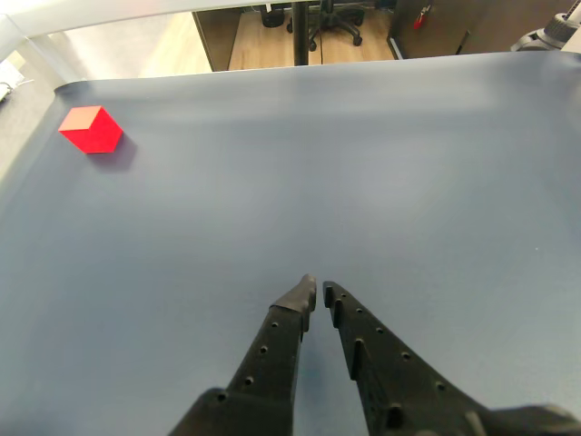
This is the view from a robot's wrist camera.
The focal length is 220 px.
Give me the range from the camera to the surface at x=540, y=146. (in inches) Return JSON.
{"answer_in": 8.6}
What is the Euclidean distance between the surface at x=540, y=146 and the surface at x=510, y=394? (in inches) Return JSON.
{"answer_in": 9.1}
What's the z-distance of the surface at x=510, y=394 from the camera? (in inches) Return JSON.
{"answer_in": 5.6}
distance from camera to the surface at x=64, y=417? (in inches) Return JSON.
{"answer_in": 6.2}
